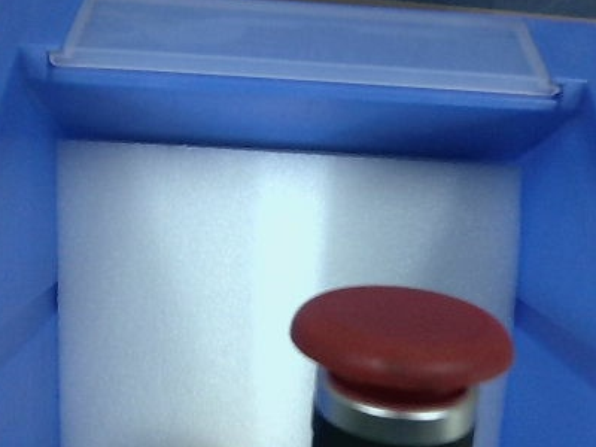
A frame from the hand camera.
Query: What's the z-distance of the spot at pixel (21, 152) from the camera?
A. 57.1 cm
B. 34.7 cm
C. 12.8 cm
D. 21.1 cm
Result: D. 21.1 cm
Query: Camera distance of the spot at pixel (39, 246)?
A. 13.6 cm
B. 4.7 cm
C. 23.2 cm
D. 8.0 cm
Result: C. 23.2 cm
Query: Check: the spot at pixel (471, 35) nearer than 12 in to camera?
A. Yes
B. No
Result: A. Yes
